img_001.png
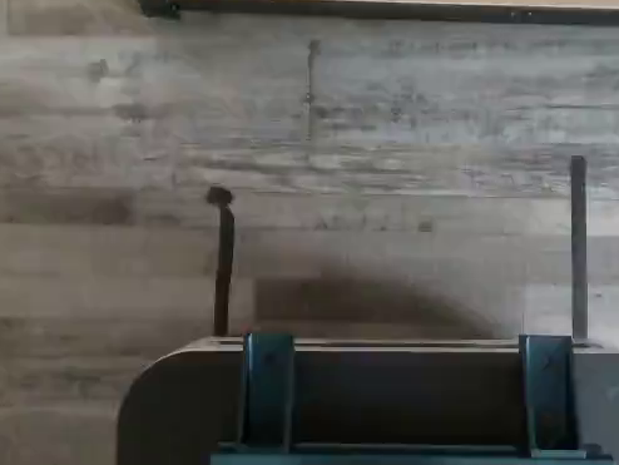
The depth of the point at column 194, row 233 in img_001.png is 100.1 centimetres.
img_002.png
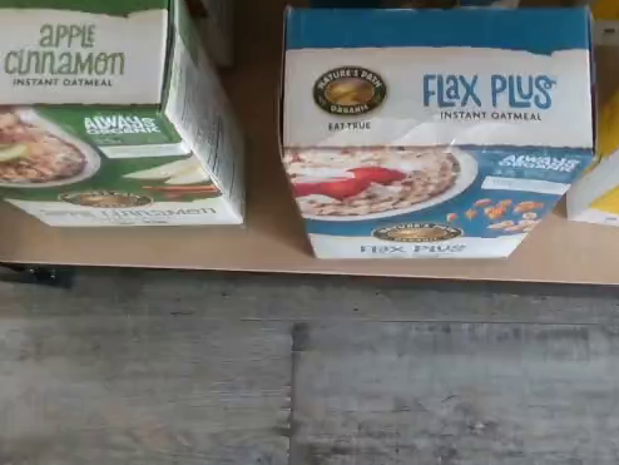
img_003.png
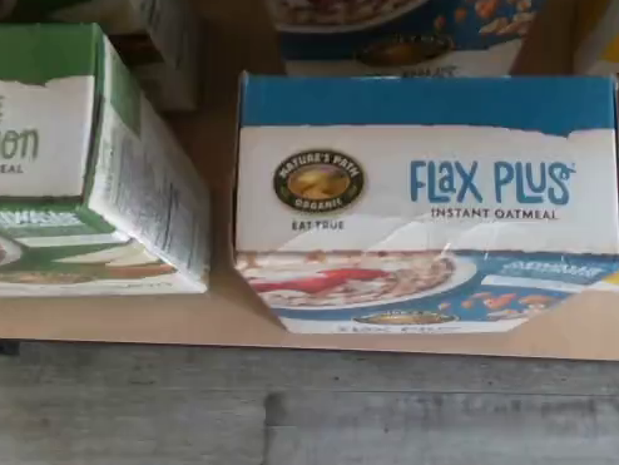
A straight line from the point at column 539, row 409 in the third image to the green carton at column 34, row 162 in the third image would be 36.8 centimetres long.
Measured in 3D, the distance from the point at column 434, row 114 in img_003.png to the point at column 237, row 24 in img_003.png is 26.3 centimetres.
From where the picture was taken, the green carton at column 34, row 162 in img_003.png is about 25.0 centimetres away.
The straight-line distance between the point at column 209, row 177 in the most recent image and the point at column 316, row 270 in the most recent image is 21.6 centimetres.
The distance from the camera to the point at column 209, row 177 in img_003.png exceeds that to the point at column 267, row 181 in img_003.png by 21.1 centimetres.
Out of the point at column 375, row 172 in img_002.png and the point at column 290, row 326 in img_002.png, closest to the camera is the point at column 375, row 172 in img_002.png.
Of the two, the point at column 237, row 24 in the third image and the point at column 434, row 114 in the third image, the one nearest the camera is the point at column 434, row 114 in the third image.
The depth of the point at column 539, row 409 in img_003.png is 49.2 centimetres.
